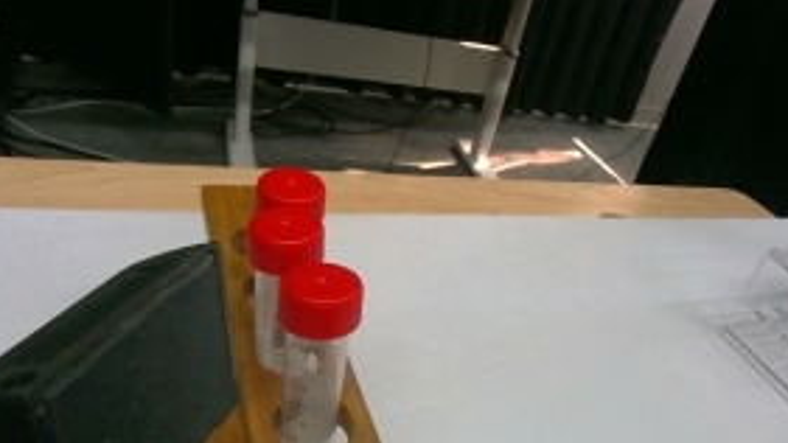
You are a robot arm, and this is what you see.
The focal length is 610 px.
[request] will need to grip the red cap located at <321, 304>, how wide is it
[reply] 2.0 centimeters
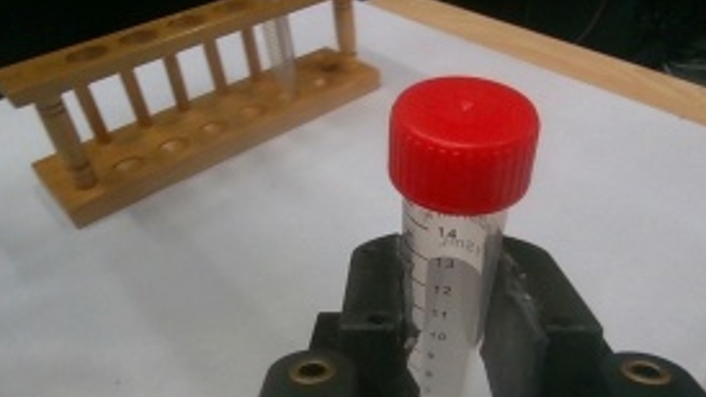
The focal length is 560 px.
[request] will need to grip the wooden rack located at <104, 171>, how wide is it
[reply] 8.8 centimeters
